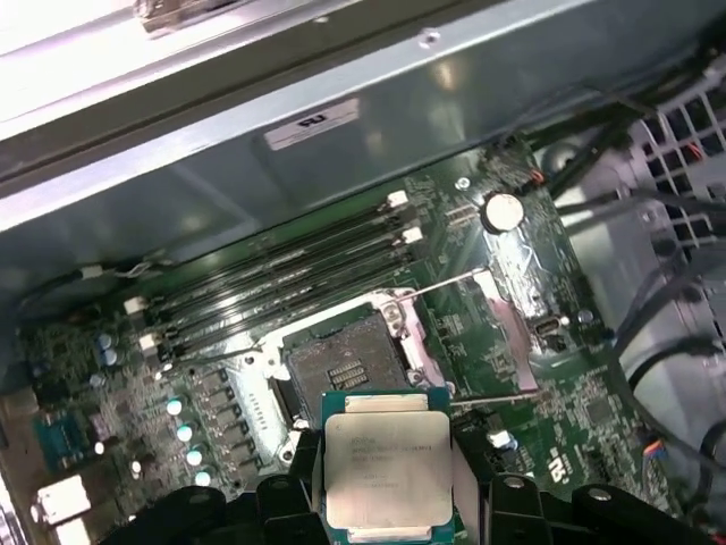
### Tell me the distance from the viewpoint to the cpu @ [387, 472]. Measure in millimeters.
151

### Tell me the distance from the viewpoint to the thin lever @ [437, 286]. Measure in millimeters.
250

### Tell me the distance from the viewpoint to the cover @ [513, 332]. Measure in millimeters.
249

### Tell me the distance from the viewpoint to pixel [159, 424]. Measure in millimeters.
245

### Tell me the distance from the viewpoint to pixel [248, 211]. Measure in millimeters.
207

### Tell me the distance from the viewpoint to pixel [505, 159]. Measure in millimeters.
253

